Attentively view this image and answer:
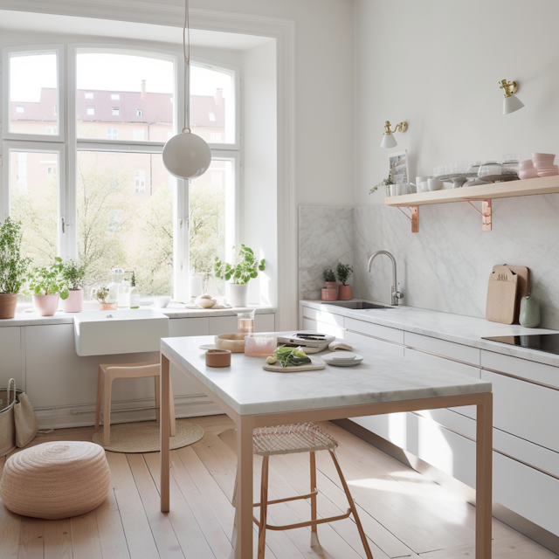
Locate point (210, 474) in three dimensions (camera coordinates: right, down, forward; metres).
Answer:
(-0.39, 1.11, 3.46)

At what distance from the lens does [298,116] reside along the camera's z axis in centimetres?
479

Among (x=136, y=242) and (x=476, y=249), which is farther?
(x=136, y=242)

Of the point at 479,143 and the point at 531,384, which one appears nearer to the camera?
the point at 531,384

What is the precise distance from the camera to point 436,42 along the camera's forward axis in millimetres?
3918

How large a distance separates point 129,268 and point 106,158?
89cm

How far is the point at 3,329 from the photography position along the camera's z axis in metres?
4.09

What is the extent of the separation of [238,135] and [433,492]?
129 inches

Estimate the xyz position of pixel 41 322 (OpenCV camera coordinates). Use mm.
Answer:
(-1633, 297, 4184)

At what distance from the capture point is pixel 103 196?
4.84m

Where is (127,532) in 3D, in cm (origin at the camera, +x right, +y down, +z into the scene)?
(-69, 115, 277)

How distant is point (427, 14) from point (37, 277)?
3.27 metres

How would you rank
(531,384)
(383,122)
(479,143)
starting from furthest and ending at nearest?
(383,122) → (479,143) → (531,384)

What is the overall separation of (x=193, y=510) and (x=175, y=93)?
337 cm

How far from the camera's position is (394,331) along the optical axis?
352 cm

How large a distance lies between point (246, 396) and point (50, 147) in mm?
3609

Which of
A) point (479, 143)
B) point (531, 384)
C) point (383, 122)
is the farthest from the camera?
point (383, 122)

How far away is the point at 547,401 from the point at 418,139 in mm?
2226

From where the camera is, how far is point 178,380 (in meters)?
4.58

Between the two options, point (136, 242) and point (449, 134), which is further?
point (136, 242)

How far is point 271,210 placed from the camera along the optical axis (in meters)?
4.86

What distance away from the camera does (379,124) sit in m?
4.61

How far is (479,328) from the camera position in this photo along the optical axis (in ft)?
10.4
